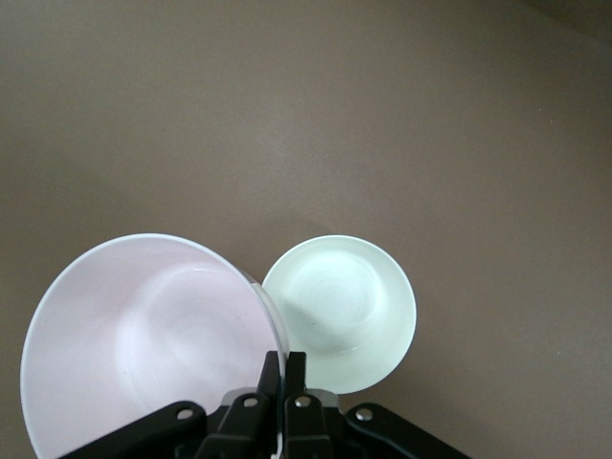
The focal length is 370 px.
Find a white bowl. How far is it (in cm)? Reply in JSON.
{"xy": [344, 311], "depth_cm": 31.0}
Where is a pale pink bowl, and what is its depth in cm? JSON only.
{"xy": [143, 335], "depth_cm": 19.9}
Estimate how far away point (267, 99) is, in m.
0.32
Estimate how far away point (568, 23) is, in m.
0.32
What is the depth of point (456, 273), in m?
0.32
